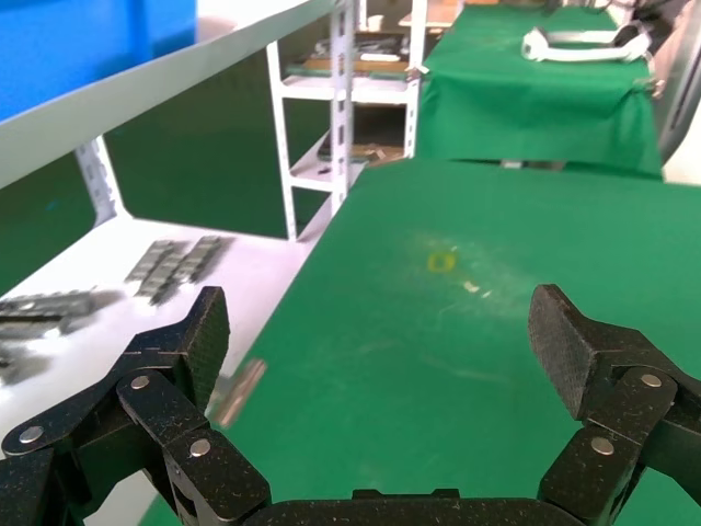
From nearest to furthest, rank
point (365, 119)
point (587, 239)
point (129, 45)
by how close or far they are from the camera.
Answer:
point (129, 45), point (587, 239), point (365, 119)

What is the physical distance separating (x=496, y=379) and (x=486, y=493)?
0.372 feet

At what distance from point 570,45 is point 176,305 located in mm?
1336

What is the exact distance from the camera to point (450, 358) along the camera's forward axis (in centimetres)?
45.7

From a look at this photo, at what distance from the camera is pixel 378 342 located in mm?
475

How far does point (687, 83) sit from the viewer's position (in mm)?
1713

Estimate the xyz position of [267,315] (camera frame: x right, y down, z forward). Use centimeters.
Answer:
(-11.7, 7.3, 67.1)

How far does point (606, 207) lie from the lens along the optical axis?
27.03 inches

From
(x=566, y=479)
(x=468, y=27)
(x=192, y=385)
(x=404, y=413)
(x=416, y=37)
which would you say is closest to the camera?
(x=566, y=479)

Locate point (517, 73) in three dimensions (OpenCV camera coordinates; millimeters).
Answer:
(452, -512, 1298)

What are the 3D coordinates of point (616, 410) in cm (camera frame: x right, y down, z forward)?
(5.3, 3.0, 9.5)

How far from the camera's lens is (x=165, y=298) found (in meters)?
0.705

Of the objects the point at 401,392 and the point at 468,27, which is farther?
the point at 468,27

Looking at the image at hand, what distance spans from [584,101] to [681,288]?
2.883 ft

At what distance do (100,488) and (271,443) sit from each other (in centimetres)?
29.8

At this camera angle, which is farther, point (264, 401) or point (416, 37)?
point (416, 37)

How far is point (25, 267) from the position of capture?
2064 millimetres

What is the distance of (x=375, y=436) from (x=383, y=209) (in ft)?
1.214

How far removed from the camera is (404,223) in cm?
65.5

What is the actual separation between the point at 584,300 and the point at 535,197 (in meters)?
0.233

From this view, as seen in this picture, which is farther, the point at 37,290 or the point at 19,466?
the point at 37,290

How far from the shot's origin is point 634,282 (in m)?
0.553

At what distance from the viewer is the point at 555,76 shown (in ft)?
4.153
